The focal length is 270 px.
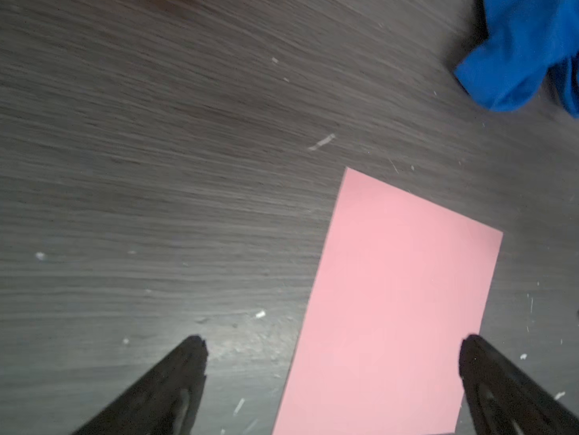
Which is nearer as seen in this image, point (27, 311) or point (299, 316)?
point (27, 311)

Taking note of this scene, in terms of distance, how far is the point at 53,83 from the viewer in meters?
0.142

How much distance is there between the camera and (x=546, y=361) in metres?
0.300

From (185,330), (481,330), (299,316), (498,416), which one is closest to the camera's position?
(498,416)

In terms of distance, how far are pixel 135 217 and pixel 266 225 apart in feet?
0.235

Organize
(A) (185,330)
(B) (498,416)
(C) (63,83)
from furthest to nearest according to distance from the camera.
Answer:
(A) (185,330) → (C) (63,83) → (B) (498,416)

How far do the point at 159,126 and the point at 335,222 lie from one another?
4.78 inches

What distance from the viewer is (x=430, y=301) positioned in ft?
0.754

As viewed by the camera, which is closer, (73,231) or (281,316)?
(73,231)

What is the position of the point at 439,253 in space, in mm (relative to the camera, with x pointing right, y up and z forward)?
(137, -31, 227)

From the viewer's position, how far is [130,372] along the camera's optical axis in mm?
169

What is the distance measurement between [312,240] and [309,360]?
0.084 m

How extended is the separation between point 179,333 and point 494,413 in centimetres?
15.9

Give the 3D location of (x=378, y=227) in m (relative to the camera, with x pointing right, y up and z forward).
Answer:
(0.072, -0.007, 0.204)

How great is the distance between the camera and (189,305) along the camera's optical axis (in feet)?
0.566

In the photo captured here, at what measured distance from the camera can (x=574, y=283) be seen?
0.995ft

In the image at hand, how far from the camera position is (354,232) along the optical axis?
19.9cm

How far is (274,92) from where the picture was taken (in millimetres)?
169

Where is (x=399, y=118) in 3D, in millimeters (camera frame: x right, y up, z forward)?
(88, 73, 197)

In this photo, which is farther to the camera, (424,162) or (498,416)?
(424,162)

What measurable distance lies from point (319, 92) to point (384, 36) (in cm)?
7.0

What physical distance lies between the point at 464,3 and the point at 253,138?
219 mm

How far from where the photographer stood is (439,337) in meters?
0.239
